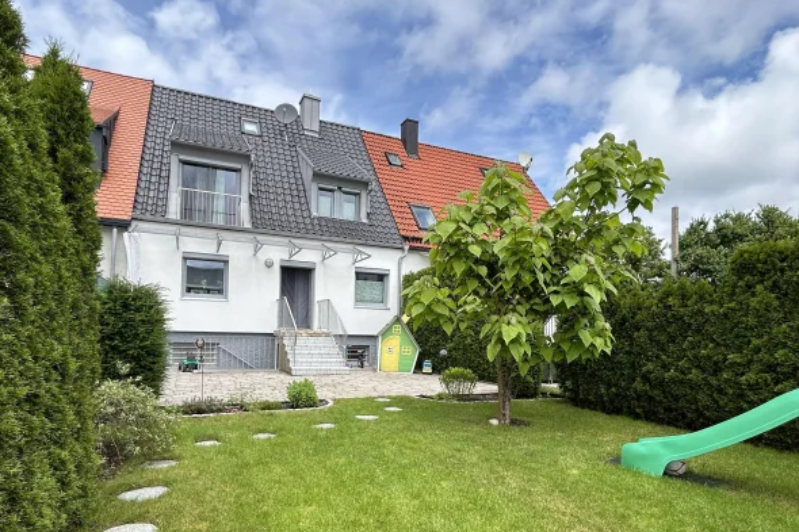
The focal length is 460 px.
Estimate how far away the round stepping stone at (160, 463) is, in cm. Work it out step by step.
Edge pixels: (143, 466), (177, 462)
Physical span ≈ 33.1 cm
Span in pixels = √((177 − 143)² + (466 − 462)²) = 34 px
Distance from the camera = focal length × physical span / span in pixels = 460 × 33.1 / 34 = 447.8 cm
